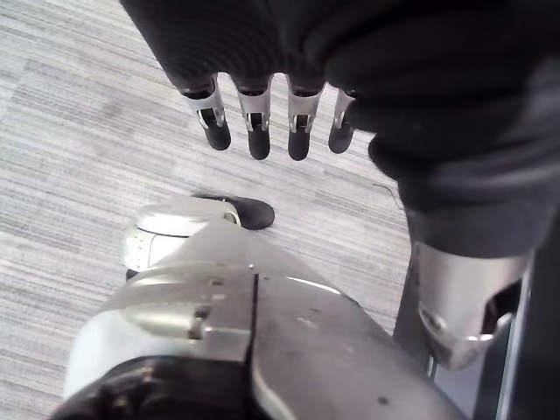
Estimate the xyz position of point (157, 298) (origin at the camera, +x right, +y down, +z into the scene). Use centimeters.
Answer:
(-6.1, 3.8, 12.4)

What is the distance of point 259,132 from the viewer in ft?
0.554

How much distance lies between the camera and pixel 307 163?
0.639 m

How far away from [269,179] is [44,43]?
1.887 feet

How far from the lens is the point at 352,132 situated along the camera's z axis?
0.179 meters

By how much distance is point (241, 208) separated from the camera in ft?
1.960

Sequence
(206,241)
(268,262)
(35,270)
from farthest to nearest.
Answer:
1. (35,270)
2. (206,241)
3. (268,262)

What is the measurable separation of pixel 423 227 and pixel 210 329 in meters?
0.084

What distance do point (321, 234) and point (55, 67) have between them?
69.3 cm

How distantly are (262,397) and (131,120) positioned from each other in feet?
2.186

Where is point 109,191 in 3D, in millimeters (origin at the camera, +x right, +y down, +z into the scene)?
(-380, -58, 567)

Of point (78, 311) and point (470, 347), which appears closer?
point (470, 347)

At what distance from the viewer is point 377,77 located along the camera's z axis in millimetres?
60

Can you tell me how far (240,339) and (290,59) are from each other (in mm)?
97

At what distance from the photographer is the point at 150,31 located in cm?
7.4

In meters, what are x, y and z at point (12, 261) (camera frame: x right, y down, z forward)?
(-0.556, 0.087, 0.529)

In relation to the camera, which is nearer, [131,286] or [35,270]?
[131,286]

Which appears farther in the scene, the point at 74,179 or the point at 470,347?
the point at 74,179

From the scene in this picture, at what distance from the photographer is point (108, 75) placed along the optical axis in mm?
585

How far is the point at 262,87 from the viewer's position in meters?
0.121

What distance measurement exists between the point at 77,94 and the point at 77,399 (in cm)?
71.3

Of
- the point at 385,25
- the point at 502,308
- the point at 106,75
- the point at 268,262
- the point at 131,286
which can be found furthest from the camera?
the point at 106,75

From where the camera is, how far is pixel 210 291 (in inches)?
5.21
